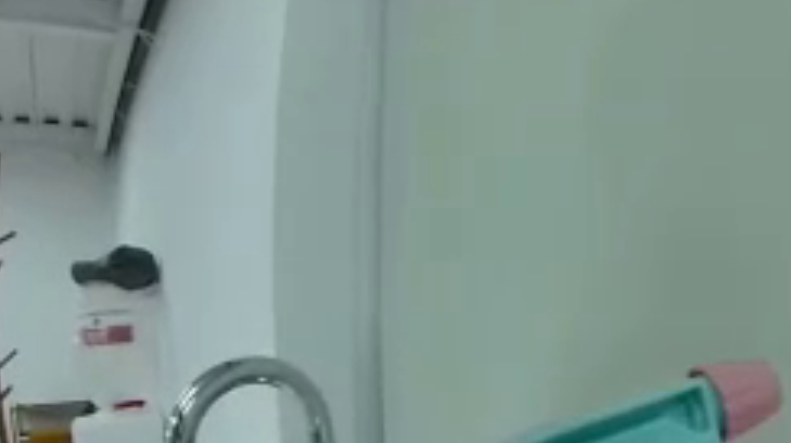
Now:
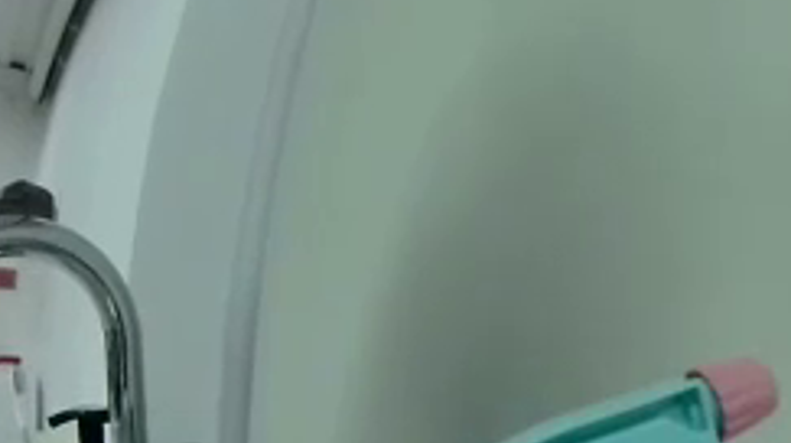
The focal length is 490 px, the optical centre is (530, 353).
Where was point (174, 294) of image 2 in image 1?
[312, 358]
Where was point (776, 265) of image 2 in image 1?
[770, 335]
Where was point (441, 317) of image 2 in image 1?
[533, 371]
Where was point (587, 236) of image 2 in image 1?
[636, 313]
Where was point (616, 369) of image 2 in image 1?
hidden
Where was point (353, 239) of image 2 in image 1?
[455, 307]
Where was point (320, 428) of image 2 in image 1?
out of view
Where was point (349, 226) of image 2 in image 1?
[450, 297]
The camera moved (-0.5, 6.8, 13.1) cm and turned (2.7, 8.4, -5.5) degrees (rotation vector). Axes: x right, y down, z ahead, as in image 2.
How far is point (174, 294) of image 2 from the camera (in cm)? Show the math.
In image 1: (312, 358)
Lens distortion: too large to triangulate
Depth by eye ~ 48.0 cm
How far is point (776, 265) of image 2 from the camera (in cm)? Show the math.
In image 1: (770, 335)
Lens distortion: too large to triangulate
Depth by eye ~ 25.7 cm
